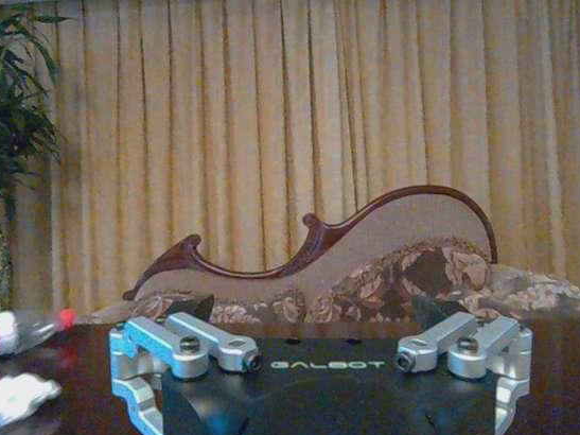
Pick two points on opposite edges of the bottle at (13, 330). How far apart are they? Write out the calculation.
True size ≈ 6.1 cm
Endpoints: (9, 311), (19, 351)
Size in pixels = √((19 - 9)² + (351 - 311)²) = 41 px
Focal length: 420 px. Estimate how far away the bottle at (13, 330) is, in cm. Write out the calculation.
Depth = focal length · true size / size in pixels = 420 · 6.1 / 41 = 62.5 cm
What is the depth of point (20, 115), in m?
1.930
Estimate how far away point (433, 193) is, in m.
1.834
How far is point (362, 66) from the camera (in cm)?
242.4
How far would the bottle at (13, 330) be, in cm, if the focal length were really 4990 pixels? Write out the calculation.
Depth = focal length · true size / size in pixels = 4990 · 6.1 / 41 = 742.4 cm
